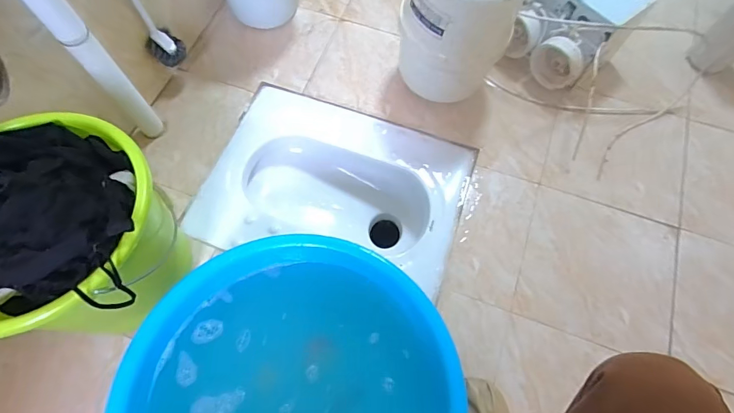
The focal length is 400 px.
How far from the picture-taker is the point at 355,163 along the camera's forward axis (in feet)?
3.15

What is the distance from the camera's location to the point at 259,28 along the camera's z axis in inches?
41.90

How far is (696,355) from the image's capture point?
0.74 metres

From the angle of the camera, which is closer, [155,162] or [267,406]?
[267,406]

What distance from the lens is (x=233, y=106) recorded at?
969 millimetres

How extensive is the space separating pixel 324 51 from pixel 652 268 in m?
0.89

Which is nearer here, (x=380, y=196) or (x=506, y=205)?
(x=506, y=205)

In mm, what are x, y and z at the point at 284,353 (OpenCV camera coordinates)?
(-131, 234, 638)

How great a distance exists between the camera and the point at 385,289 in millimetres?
663

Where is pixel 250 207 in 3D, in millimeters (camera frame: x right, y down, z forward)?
(-253, 2, 871)

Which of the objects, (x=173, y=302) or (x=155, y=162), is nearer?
(x=173, y=302)

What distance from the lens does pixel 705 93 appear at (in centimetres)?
95.7

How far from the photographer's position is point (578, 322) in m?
0.76

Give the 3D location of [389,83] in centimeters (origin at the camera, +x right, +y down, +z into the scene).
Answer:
(5.7, -30.7, 100.1)

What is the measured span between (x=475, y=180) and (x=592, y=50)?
371mm

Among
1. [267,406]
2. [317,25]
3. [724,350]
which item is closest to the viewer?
[267,406]

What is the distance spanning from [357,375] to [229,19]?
95.8cm

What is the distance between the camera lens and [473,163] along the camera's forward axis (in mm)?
912

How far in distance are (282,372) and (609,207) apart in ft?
2.45

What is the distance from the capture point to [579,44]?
2.850 feet

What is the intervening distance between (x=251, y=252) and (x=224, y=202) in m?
0.26

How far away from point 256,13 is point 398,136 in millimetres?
491

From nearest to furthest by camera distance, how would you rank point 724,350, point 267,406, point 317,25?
point 267,406
point 724,350
point 317,25
